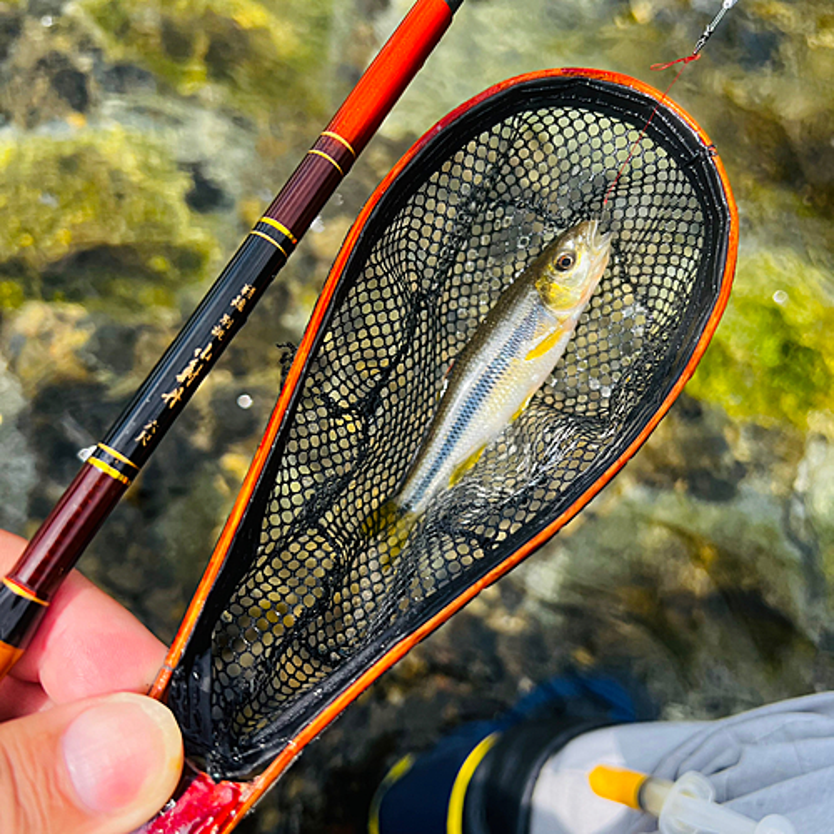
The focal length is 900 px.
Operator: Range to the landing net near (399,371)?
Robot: 18.5 cm
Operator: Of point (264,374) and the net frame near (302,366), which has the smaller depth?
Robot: the net frame near (302,366)
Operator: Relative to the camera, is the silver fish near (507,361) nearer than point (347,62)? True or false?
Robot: true
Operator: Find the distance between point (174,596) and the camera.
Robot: 19.6 cm
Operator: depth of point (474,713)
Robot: 20.4 cm
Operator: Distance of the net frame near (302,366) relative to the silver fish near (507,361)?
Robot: 5.2 cm
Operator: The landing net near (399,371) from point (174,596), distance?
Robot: 7.0 cm
